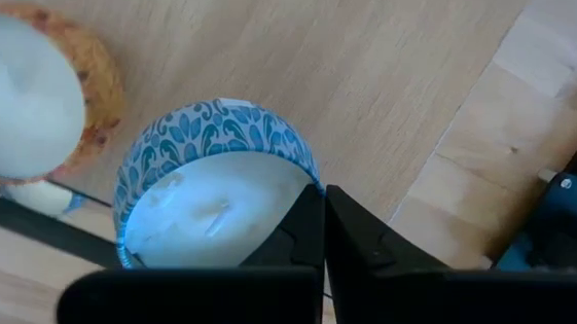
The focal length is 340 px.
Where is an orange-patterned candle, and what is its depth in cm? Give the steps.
Location: (28, 94)
Opposite edges: (45, 8), (45, 178)
Span in the image = 178 − 8 = 170 px
Physical span ≈ 5.6 cm
Depth = focal length × physical span ÷ span in the image = 340 × 5.6 ÷ 170 = 11.2 cm
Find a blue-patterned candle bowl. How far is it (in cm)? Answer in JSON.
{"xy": [213, 182], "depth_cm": 10.5}
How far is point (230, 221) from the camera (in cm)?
11.2
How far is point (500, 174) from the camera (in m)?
0.325
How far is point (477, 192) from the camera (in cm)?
32.9
